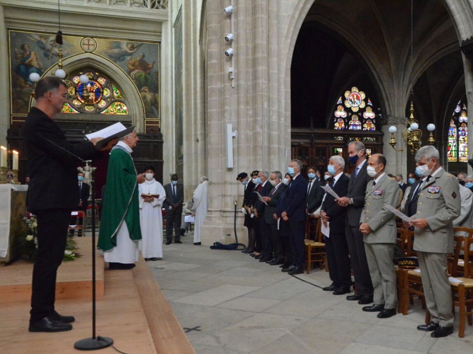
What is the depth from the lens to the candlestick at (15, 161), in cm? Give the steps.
Opposite edges: (15, 150), (15, 170)
True span parallel to the image plane ≈ 20.5 cm
Span in the image = 170 - 150 = 20 px
Focal length ≈ 470 px
Distance from the camera = focal length × true span / span in the image = 470 × 20.5 / 20 = 481.8 cm
